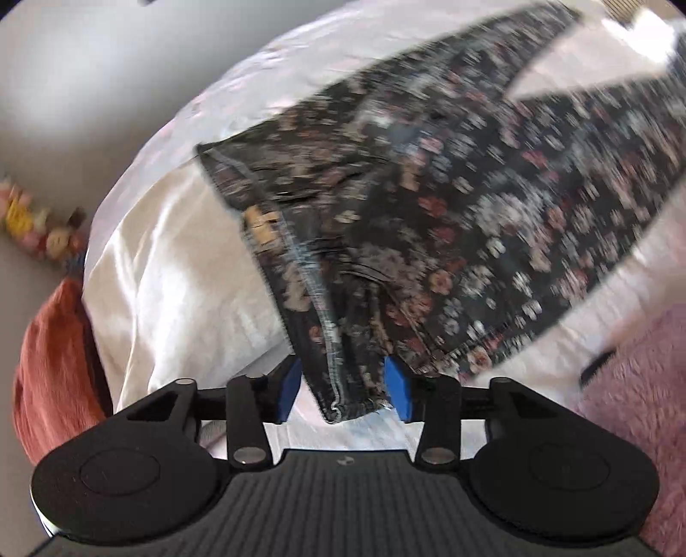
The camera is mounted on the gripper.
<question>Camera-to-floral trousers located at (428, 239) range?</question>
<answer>28.9 centimetres.</answer>
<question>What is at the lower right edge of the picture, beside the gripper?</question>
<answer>A fuzzy pinkish-purple textile</answer>
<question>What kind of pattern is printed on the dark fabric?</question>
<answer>Small flowers</answer>
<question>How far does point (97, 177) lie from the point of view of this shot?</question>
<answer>132.9 centimetres.</answer>
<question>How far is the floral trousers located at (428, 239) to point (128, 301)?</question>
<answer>30.6 centimetres.</answer>
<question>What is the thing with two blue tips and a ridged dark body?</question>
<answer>It is a robot-style gripper with two jaws.</answer>
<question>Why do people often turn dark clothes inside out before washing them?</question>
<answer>To reduce fading</answer>
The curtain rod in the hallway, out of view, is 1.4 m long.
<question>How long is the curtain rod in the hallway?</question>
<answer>The curtain rod in the hallway is 1.4 m long.</answer>
